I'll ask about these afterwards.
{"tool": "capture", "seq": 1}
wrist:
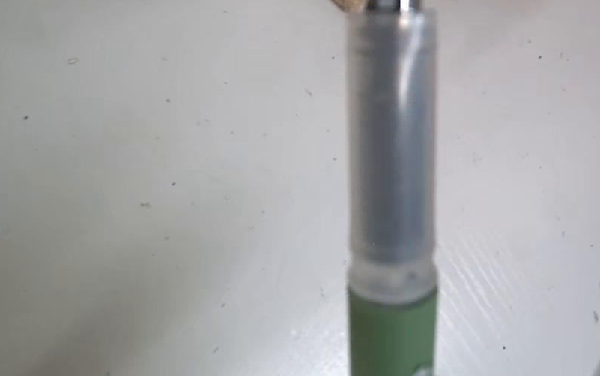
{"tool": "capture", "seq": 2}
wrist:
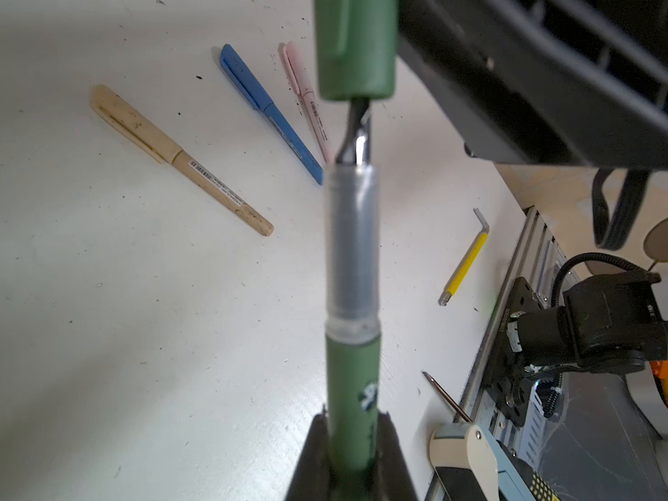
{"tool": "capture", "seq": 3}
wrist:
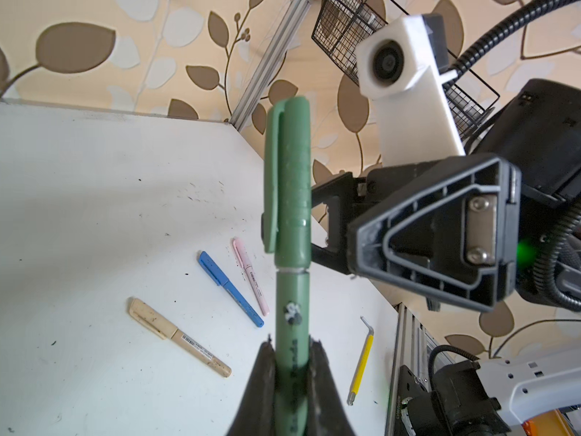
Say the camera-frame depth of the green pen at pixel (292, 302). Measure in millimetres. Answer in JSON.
{"result_mm": 76}
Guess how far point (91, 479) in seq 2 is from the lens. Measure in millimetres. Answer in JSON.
{"result_mm": 154}
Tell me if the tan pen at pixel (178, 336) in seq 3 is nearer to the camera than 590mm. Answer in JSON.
{"result": true}
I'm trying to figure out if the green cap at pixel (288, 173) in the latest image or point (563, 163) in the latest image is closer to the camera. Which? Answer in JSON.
{"result": "green cap at pixel (288, 173) in the latest image"}
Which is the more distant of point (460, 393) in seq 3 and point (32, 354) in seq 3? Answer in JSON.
{"result": "point (460, 393) in seq 3"}
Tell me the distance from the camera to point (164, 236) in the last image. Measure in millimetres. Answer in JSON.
{"result_mm": 360}
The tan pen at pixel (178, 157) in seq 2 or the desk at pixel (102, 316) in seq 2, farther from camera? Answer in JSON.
{"result": "tan pen"}
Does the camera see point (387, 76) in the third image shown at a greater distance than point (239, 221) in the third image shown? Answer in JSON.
{"result": false}
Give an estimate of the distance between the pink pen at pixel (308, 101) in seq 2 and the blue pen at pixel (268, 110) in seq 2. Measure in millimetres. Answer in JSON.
{"result_mm": 53}
